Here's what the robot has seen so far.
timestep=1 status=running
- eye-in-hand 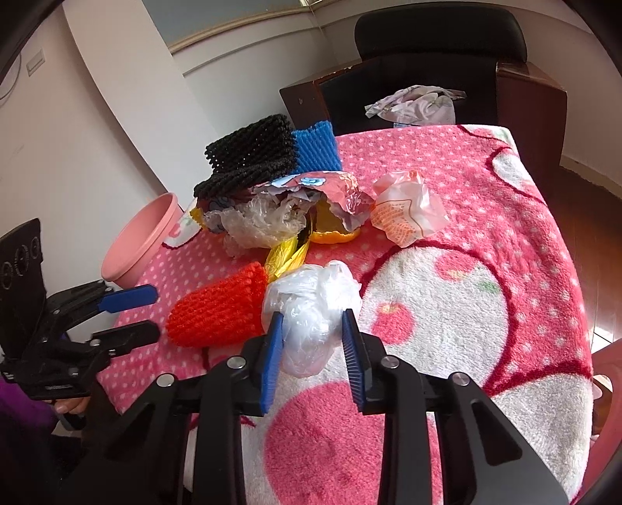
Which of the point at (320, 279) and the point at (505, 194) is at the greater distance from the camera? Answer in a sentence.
Depth comparison of the point at (320, 279) and the point at (505, 194): the farther is the point at (505, 194).

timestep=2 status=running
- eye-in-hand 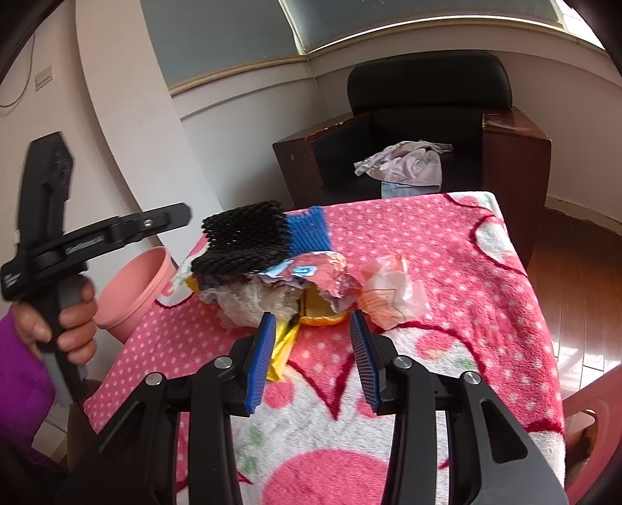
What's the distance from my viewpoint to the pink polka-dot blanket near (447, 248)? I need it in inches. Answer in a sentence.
The estimated depth of the pink polka-dot blanket near (447, 248) from the camera is 9.5 inches.

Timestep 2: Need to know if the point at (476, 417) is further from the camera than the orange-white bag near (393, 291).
no

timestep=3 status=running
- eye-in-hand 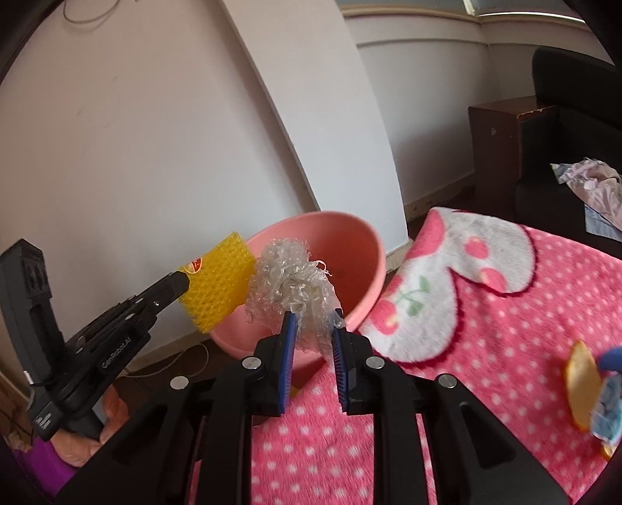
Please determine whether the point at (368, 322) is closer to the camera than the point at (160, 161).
yes

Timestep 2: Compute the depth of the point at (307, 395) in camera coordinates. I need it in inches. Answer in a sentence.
Looking through the camera, the point at (307, 395) is about 6.6 inches away.

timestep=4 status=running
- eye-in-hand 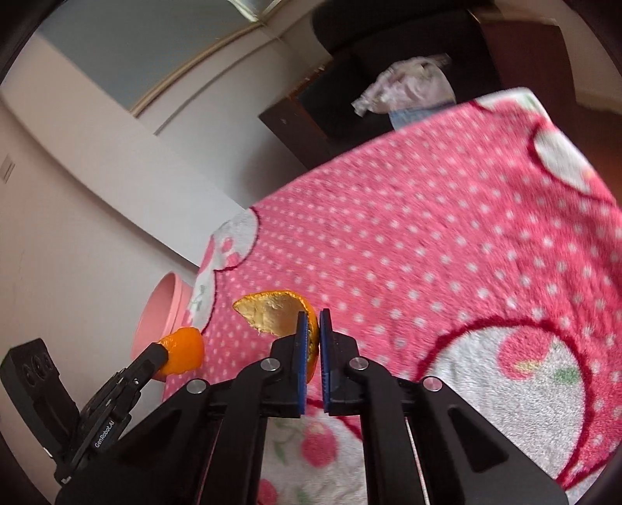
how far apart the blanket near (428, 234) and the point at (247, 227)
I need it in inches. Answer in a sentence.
The estimated distance from the point at (247, 227) to the blanket near (428, 234) is 10.2 inches.

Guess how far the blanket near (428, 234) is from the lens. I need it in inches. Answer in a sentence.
Relative to the camera, the blanket near (428, 234) sits at a depth of 6.2 inches.

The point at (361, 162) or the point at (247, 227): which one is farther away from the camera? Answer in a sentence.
Of the point at (361, 162) and the point at (247, 227), the one sitting further away is the point at (247, 227).

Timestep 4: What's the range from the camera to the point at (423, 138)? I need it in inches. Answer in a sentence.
The estimated depth of the point at (423, 138) from the camera is 7.8 inches.

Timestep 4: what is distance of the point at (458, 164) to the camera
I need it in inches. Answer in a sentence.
The camera sees the point at (458, 164) at a depth of 6.5 inches.

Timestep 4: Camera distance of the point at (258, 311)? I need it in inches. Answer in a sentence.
The distance from the camera to the point at (258, 311) is 6.0 inches.

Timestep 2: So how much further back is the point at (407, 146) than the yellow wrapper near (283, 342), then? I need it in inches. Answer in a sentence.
Depth-wise, the point at (407, 146) exceeds the yellow wrapper near (283, 342) by 22.0 inches.

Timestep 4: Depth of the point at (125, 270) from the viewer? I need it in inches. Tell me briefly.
The camera depth at the point at (125, 270) is 27.7 inches.

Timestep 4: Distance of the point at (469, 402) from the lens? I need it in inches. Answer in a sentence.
The estimated depth of the point at (469, 402) from the camera is 3.4 inches.

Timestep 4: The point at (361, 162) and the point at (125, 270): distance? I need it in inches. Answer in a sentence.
Measured point to point, the point at (361, 162) and the point at (125, 270) are 35.7 inches apart.

